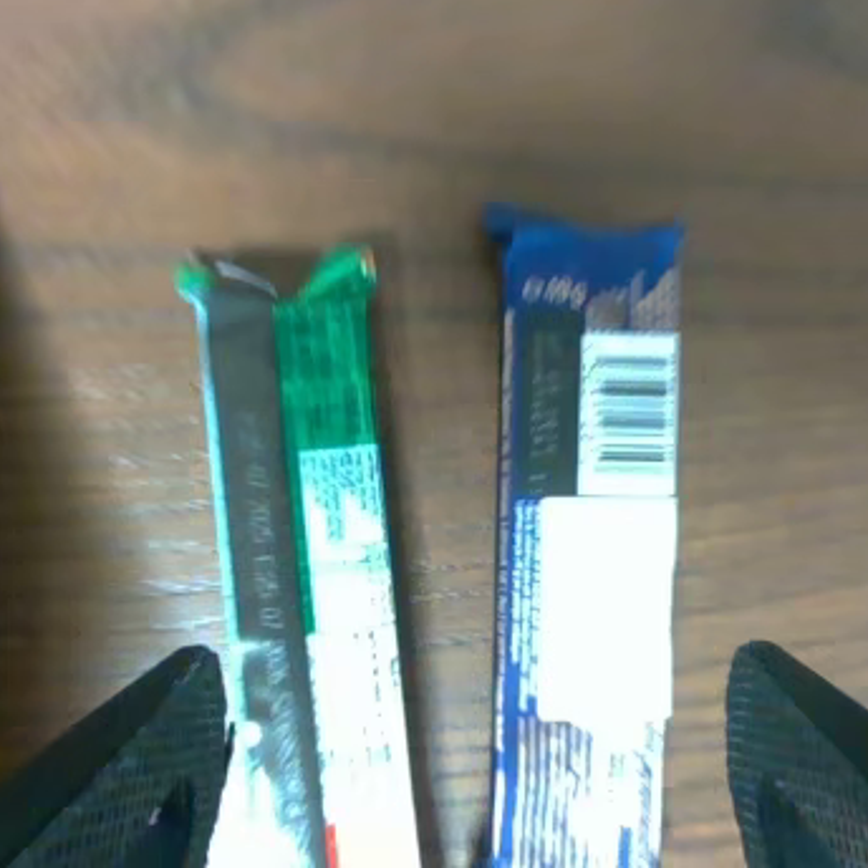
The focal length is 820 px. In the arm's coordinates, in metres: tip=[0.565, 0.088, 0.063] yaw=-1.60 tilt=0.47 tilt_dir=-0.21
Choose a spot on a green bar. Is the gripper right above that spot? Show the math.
Green bar: at (296, 619)
Going straight down, the gripper lands at: (434, 596)
Offset right in the image ≈ -0.027 m
Offset up in the image ≈ -0.004 m
Image right, in the arm's axes = (cos(yaw), sin(yaw)) = (cos(-1.60), sin(-1.60)) = (-0.029, -1.000)
Image up, in the arm's axes = (-sin(yaw), cos(yaw)) = (1.000, -0.029)
Move = offset right × image right + offset up × image up = -0.027 × (-0.029, -1.000) + (-0.004) × (1.000, -0.029) = (-0.003, 0.027) m
New position = tip + move = (0.565, 0.088) + (-0.003, 0.027) = (0.562, 0.115) m
Length of the move = √((-0.003)² + 0.027²) = 0.027 m
Lined up (within 0.02 m)? 0.027 ≥ 0.02, so no
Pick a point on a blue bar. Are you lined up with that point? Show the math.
Blue bar: at (596, 541)
Going straight down, the gripper lands at: (434, 596)
Offset right in the image ≈ 0.030 m
Offset up in the image ≈ 0.012 m
Image right, in the arm's axes = (cos(yaw), sin(yaw)) = (cos(-1.60), sin(-1.60)) = (-0.029, -1.000)
Image up, in the arm's axes = (-sin(yaw), cos(yaw)) = (1.000, -0.029)
Move = offset right × image right + offset up × image up = 0.030 × (-0.029, -1.000) + 0.012 × (1.000, -0.029) = (0.011, -0.030) m
New position = tip + move = (0.565, 0.088) + (0.011, -0.030) = (0.576, 0.058) m
Length of the move = √(0.011² + (-0.030)²) = 0.032 m
Lined up (within 0.02 m)? 0.032 ≥ 0.02, so no
